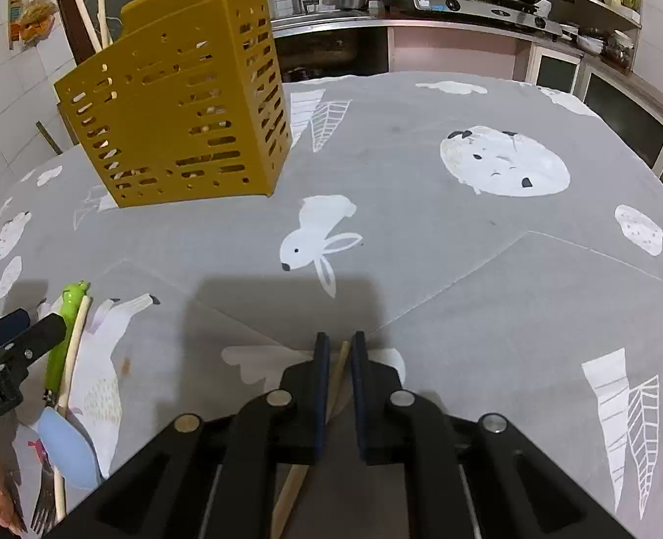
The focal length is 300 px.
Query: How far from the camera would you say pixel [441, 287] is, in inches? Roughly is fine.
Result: Roughly 5 in from the viewpoint.
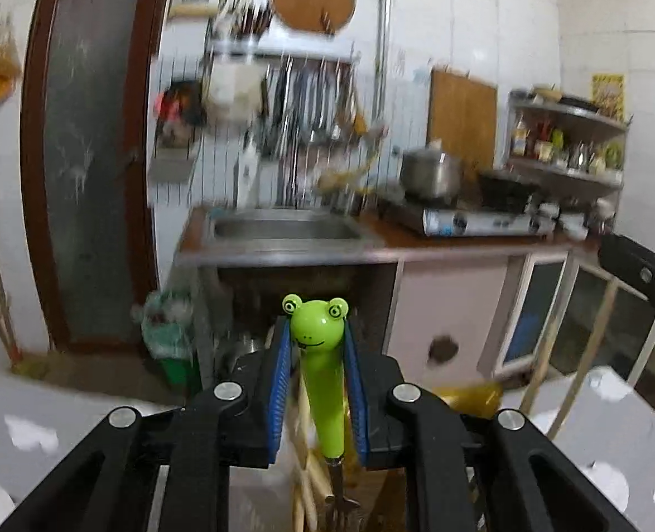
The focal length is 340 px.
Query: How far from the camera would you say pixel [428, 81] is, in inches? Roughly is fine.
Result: Roughly 54 in from the viewpoint.
